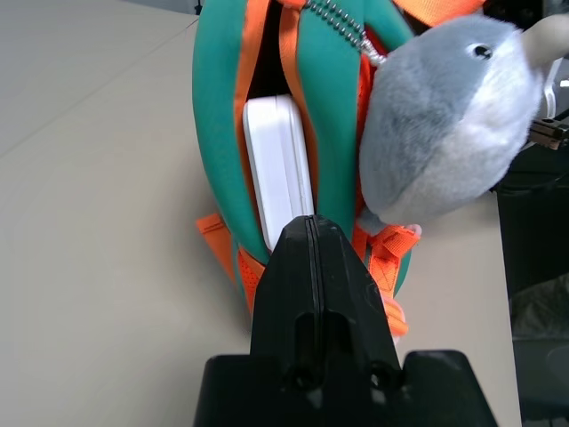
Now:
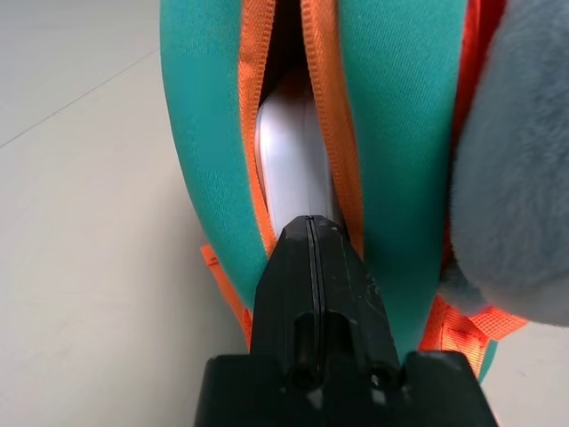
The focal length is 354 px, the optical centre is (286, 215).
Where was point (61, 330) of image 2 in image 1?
[102, 275]
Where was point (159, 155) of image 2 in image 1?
[162, 146]
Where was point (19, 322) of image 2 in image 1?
[69, 270]
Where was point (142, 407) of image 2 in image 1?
[167, 323]
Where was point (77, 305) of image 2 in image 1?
[111, 259]
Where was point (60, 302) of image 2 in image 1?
[98, 256]
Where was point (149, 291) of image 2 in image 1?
[164, 248]
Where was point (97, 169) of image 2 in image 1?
[112, 158]
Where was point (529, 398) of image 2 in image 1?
[436, 311]
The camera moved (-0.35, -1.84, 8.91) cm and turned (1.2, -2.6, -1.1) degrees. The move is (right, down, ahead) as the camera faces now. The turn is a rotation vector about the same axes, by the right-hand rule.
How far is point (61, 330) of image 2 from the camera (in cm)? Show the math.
In image 1: (102, 275)
Lens distortion: small
Corrected for the turn = (102, 275) rotated by (-1.2, 2.6, 1.1) degrees = (120, 278)
Disparity in x = 120 − 61 = 59 px
Pixels from centre = 120 − 286 = -166 px
Depth = (focal length × move right − pixels from centre × move ahead) ÷ disparity = (354 × (-0.35) − (-166) × 8.91) ÷ 59 = (-123.9 − (-1479.06)) ÷ 59 = 1355.16 ÷ 59 = 23.0 cm
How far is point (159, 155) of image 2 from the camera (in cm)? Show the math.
In image 1: (162, 146)
Lens distortion: small
Corrected for the turn = (162, 146) rotated by (-1.2, 2.6, 1.1) degrees = (181, 152)
Disparity in x = 181 − 159 = 22 px
Pixels from centre = 181 − 286 = -105 px
Depth = (focal length × move right − pixels from centre × move ahead) ÷ disparity = (354 × (-0.35) − (-105) × 8.91) ÷ 22 = (-123.9 − (-935.55)) ÷ 22 = 811.65 ÷ 22 = 36.9 cm
